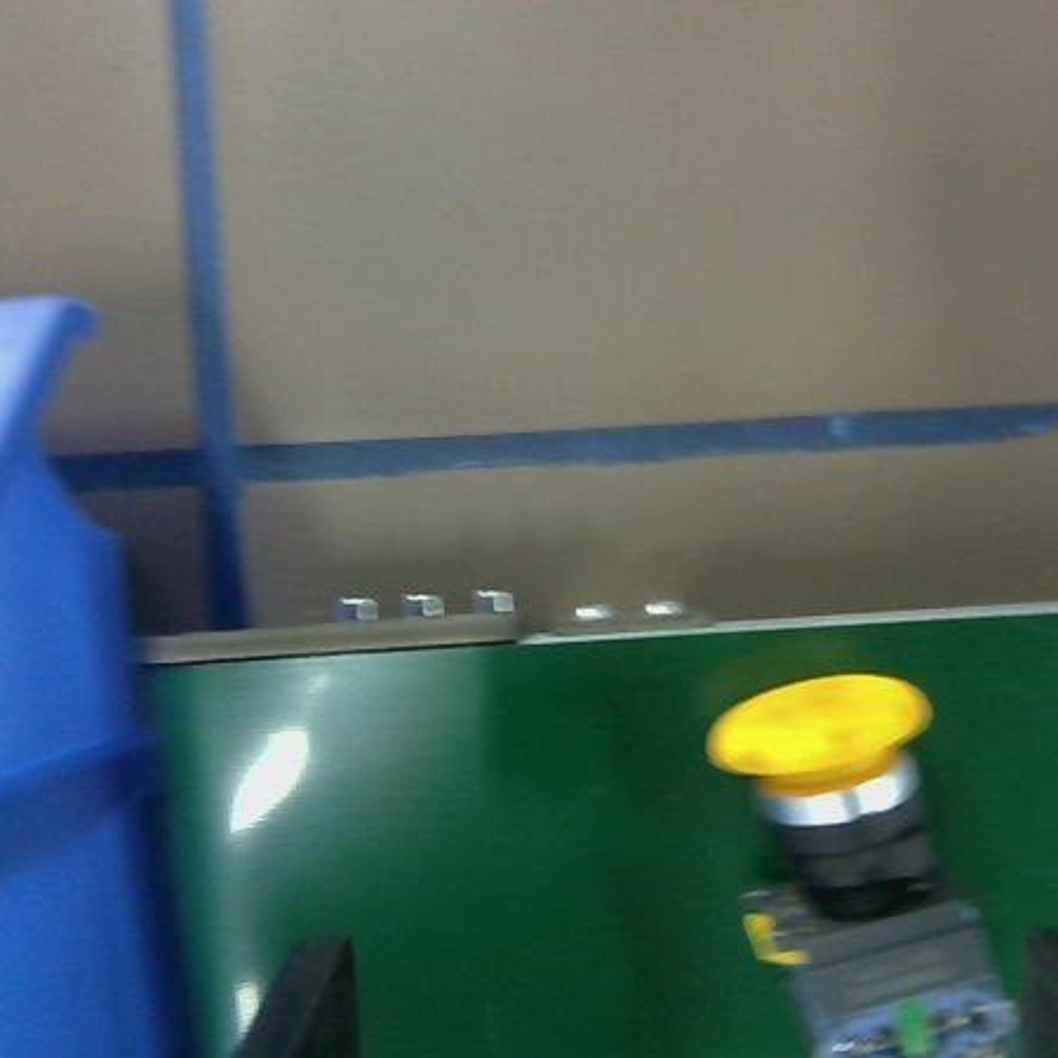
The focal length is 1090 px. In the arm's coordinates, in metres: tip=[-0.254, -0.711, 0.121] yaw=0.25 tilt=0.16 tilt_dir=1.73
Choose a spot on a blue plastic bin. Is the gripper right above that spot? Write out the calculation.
Blue plastic bin: pixel (1, 986)
Spot straight below the gripper: (653, 863)
Error right in the picture ≈ -0.121 m
Error up in the picture ≈ -0.014 m
Picture right, in the arm's axes = (cos(yaw), sin(yaw)) = (cos(0.25), sin(0.25)) = (0.969, 0.247)
Picture up, in the arm's axes = (-sin(yaw), cos(yaw)) = (-0.247, 0.969)
Move = error right · picture right + error up · picture up = -0.121 · (0.969, 0.247) + (-0.014) · (-0.247, 0.969) = (-0.114, -0.043) m
Goal = tip + move = (-0.254, -0.711) + (-0.114, -0.043) = (-0.368, -0.754) m
Distance to move = √((-0.114)² + (-0.043)²) = 0.122 m
Lined up (within 0.02 m)? 0.122 ≥ 0.02, so no
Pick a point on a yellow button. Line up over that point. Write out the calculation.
Yellow button: pixel (819, 734)
Spot straight below the gripper: (653, 863)
Error right in the picture ≈ 0.033 m
Error up in the picture ≈ 0.027 m
Picture right, in the arm's axes = (cos(yaw), sin(yaw)) = (cos(0.25), sin(0.25)) = (0.969, 0.247)
Picture up, in the arm's axes = (-sin(yaw), cos(yaw)) = (-0.247, 0.969)
Move = error right · picture right + error up · picture up = 0.033 · (0.969, 0.247) + 0.027 · (-0.247, 0.969) = (0.025, 0.034) m
Goal = tip + move = (-0.254, -0.711) + (0.025, 0.034) = (-0.229, -0.677) m
Distance to move = √(0.025² + 0.034²) = 0.042 m
Lined up already (within 0.02 m)? 0.042 ≥ 0.02, so no
